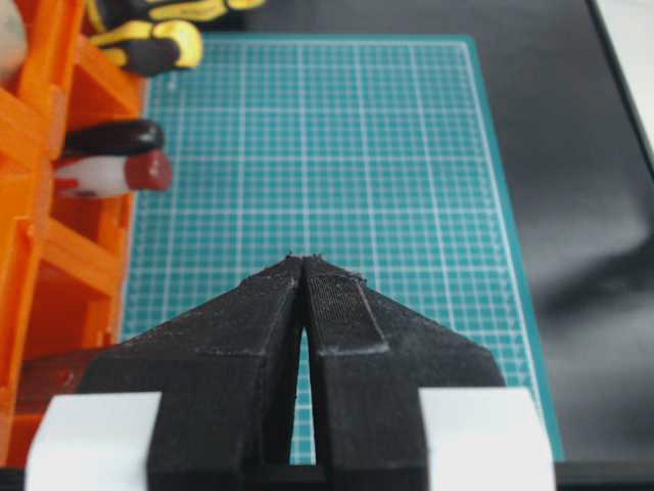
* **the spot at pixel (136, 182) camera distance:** 11.5 inches.
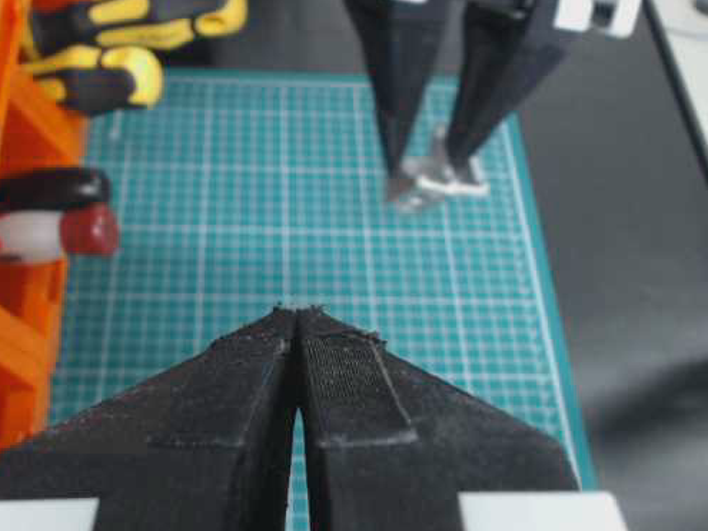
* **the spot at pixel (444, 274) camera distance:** 21.0 inches.
